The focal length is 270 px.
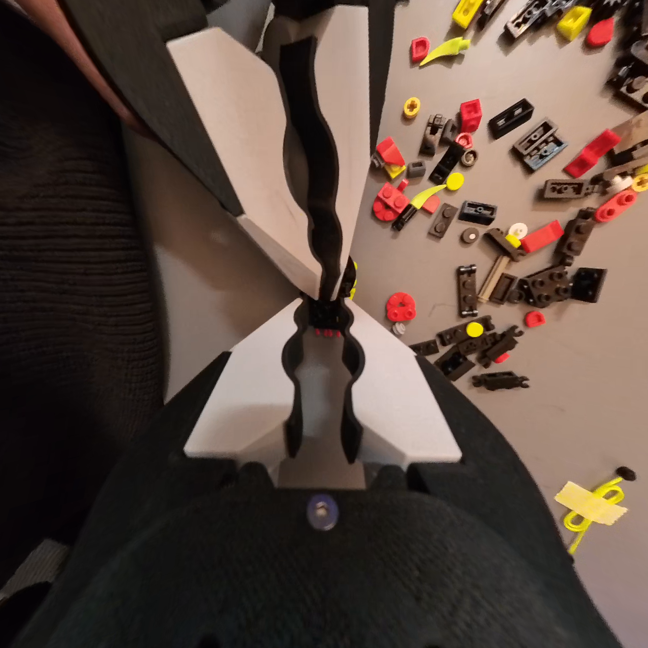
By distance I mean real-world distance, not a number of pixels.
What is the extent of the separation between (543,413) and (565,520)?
72 millimetres

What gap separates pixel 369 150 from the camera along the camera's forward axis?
106mm

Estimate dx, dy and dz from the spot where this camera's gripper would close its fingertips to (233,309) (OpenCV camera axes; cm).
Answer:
(-6.2, 0.4, 3.4)

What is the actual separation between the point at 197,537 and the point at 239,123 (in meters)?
0.095

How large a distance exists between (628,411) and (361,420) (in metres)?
0.176

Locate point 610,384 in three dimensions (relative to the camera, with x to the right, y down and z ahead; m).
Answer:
(0.155, 0.033, 0.147)

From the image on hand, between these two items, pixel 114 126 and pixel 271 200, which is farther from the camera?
pixel 114 126

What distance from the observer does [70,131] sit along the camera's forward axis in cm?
14.8

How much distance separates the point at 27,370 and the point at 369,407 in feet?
0.648

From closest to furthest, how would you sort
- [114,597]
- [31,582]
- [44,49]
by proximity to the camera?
[114,597] → [44,49] → [31,582]

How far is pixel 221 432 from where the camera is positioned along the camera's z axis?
0.068 meters

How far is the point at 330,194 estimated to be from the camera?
0.104m

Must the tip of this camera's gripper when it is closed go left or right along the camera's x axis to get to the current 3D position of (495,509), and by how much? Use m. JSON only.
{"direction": "right", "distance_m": 0.034}

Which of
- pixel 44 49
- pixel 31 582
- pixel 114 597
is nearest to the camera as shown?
pixel 114 597

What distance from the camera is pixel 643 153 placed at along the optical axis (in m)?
0.115

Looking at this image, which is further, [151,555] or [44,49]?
[44,49]

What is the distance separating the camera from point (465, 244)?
0.147m

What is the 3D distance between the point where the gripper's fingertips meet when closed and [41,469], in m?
0.206

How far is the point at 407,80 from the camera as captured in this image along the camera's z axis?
13.5 centimetres

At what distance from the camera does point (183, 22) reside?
0.059m

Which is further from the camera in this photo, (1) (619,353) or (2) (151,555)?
(1) (619,353)

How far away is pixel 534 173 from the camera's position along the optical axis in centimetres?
13.3

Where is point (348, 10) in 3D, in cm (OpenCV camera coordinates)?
(0.7, -9.0, 7.8)

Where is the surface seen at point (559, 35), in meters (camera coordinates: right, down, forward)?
(0.103, -0.127, 0.119)

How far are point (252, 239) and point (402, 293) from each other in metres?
0.093

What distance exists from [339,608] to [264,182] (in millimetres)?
100

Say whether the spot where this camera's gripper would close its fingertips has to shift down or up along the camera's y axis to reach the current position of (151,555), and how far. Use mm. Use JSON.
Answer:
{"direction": "down", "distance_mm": 52}
